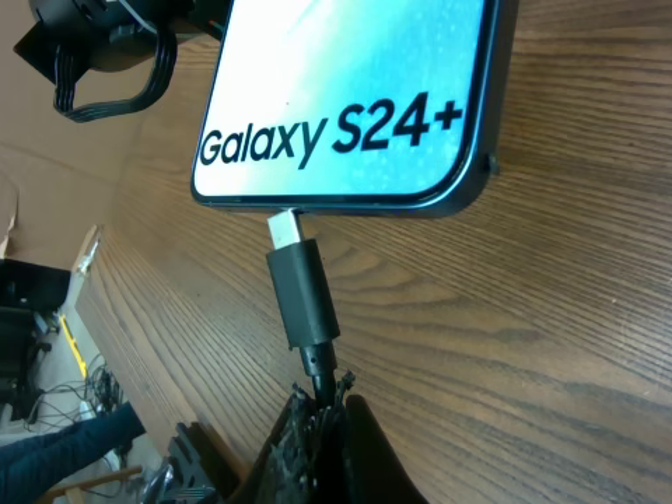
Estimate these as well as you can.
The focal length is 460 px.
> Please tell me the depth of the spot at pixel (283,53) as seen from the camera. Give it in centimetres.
Looks like 9.7 centimetres.
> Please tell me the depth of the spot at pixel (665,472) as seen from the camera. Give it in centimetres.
Looks like 18.4 centimetres.
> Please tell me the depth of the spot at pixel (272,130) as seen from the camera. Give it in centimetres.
Looks like 9.5 centimetres.
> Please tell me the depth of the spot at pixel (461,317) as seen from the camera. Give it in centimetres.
Looks like 26.1 centimetres.
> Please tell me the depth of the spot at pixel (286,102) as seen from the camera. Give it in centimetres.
Looks like 9.3 centimetres.
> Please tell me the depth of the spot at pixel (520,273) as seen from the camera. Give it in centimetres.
Looks like 24.4 centimetres.
